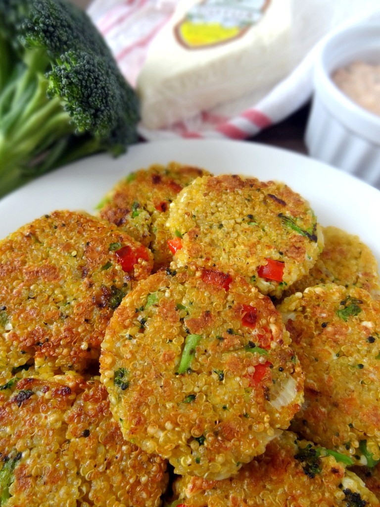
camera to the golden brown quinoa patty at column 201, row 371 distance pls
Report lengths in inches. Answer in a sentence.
From the lens, the golden brown quinoa patty at column 201, row 371 is about 7.1 in away.
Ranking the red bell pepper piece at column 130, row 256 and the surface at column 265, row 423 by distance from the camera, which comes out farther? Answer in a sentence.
Checking the red bell pepper piece at column 130, row 256 against the surface at column 265, row 423, the farther from the camera turns out to be the red bell pepper piece at column 130, row 256.
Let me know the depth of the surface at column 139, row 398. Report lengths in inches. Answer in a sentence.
Along the camera's viewing axis, the surface at column 139, row 398 is 6.9 in out.
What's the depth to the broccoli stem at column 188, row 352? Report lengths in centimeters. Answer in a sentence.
The z-distance from the camera to the broccoli stem at column 188, row 352 is 18.2 cm.
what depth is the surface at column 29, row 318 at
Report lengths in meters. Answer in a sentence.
The surface at column 29, row 318 has a depth from the camera of 0.197 m.
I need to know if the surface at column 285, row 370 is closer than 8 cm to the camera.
No
